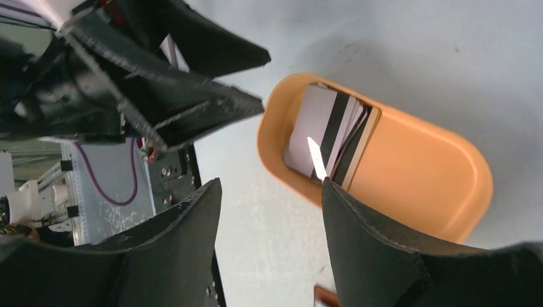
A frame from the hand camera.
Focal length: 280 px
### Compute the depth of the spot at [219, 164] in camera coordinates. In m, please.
Somewhere near 0.376 m.

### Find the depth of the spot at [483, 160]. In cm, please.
It's 18.2 cm away.

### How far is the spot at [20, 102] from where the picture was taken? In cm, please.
About 21.2 cm.

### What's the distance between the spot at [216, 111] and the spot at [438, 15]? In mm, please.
186 mm

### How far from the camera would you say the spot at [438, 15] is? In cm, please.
Depth: 21.3 cm.

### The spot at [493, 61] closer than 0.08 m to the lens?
No

